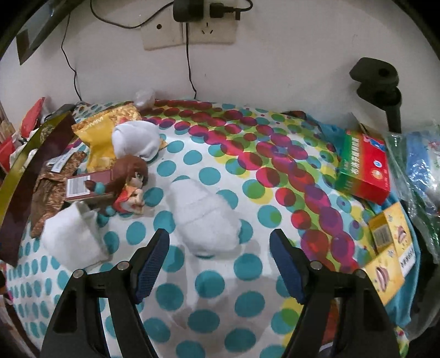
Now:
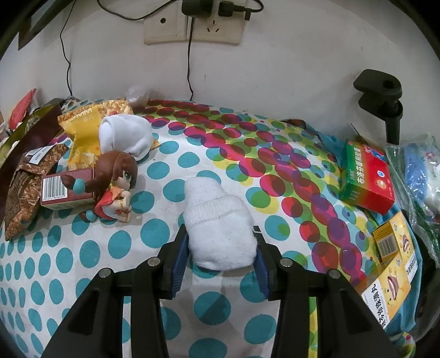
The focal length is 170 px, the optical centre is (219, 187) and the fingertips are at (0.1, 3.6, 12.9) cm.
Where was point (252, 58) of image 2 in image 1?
[247, 55]
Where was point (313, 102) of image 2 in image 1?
[311, 92]
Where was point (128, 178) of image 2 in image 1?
[141, 178]
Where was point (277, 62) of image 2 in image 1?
[272, 56]
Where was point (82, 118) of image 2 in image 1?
[95, 126]
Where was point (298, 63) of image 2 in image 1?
[292, 55]
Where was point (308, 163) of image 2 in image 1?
[305, 154]
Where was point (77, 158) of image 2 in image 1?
[95, 162]
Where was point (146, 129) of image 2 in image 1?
[154, 133]
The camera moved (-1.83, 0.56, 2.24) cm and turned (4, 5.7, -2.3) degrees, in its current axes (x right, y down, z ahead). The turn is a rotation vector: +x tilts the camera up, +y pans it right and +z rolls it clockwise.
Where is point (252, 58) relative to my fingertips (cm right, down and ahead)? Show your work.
Match in image 1: (247, 55)
Lens distortion: noticeable, but triangulation still works here
Without the rotation = (247, 55) rotated by (-4, -5.7, 2.3) degrees = (234, 75)
Parallax in x = 234 − 252 = -18 px
Pixels from centre = 234 − 219 = 15 px
Depth = (focal length × move right − pixels from centre × move ahead) ÷ parallax = (170 × (-1.83) − 15 × 2.24) ÷ (-18) = (-311.1 − 33.6) ÷ (-18) = -344.7 ÷ (-18) = 19.1 cm
Right of the camera ≈ 4.8 cm
Down from the camera ≈ -18.7 cm
Offset = (right, down, depth) − fingertips = (4.8, -18.7, 19.1) − (0.1, 3.6, 12.9) = (4.7, -22.3, 6.2) cm
Between the fingers? no
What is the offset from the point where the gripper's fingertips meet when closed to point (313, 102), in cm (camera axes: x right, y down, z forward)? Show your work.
Match in image 1: (311, 92)
Lens distortion: noticeable, but triangulation still works here
Without the rotation = (311, 92) rotated by (-4, -5.7, 2.3) degrees = (291, 114)
Parallax in x = 291 − 313 = -22 px
Pixels from centre = 291 − 219 = 72 px
Depth = (focal length × move right − pixels from centre × move ahead) ÷ parallax = (170 × (-1.83) − 72 × 2.24) ÷ (-22) = (-311.1 − 161.28) ÷ (-22) = -472.38 ÷ (-22) = 21.5 cm
Right of the camera ≈ 15.1 cm
Down from the camera ≈ -13.5 cm
Offset = (right, down, depth) − fingertips = (15.1, -13.5, 21.5) − (0.1, 3.6, 12.9) = (15.0, -17.1, 8.6) cm
Between the fingers? no
